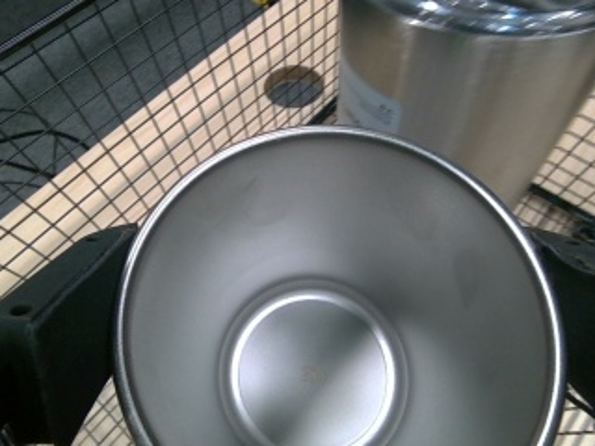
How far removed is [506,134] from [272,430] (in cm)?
11.0

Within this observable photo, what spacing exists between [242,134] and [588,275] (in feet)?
0.872

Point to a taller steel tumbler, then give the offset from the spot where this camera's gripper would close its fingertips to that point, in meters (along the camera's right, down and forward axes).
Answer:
(471, 88), offset (0.041, -0.045, -0.001)

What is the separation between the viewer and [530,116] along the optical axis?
12.0cm

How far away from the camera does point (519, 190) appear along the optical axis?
15.6 cm

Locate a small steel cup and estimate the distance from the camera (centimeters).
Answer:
(339,298), 12.2 centimeters

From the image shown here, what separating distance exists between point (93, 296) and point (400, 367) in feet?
0.260

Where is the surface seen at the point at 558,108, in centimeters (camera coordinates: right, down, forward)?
(7.8, -3.4, 12.1)

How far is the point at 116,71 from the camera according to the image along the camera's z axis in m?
1.219

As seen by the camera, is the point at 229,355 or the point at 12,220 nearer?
the point at 229,355

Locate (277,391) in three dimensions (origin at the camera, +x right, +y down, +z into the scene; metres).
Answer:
(-0.005, 0.045, 0.109)

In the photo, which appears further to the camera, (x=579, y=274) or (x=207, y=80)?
(x=207, y=80)

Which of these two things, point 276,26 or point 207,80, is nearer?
point 207,80

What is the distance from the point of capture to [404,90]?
0.122m

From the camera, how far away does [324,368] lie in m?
0.112

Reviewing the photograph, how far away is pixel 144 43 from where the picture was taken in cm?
128.7

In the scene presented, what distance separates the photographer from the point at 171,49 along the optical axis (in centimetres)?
127.8

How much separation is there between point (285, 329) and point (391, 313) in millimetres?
31

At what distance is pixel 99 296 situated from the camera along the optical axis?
0.245ft
